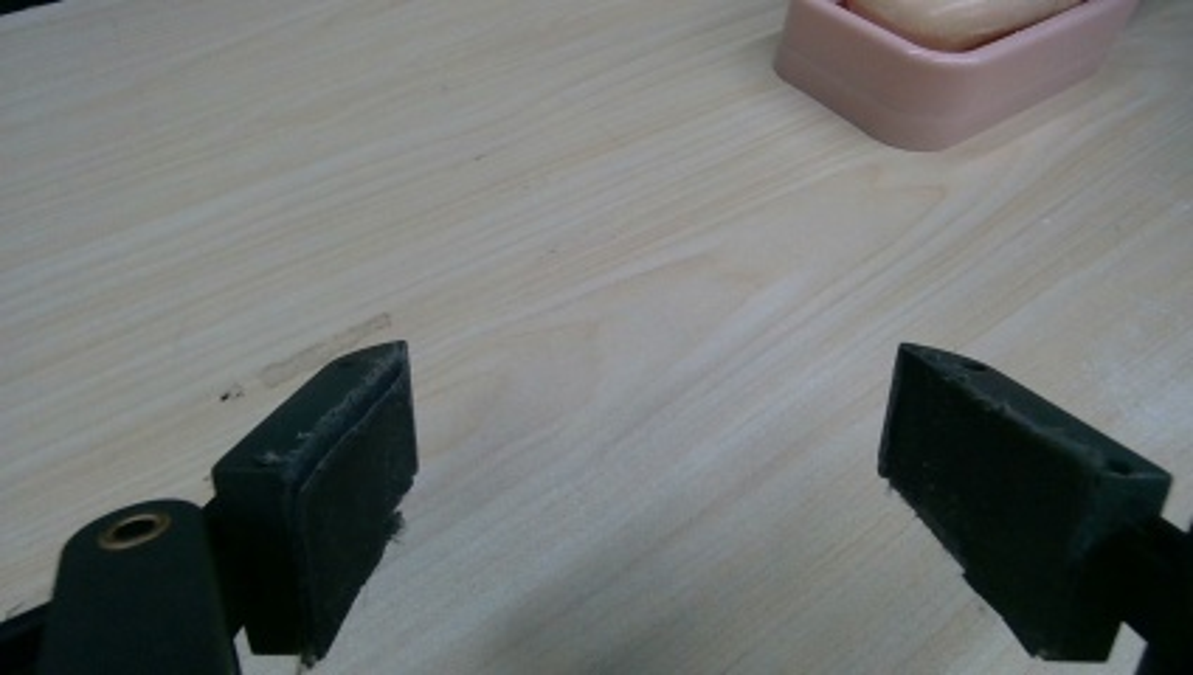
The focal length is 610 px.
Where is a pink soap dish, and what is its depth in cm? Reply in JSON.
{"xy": [921, 94], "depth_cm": 21.4}
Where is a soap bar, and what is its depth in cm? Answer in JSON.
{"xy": [949, 35], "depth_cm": 21.4}
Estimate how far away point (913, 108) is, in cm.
21.7
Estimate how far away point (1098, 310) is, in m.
0.180
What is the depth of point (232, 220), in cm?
21.4
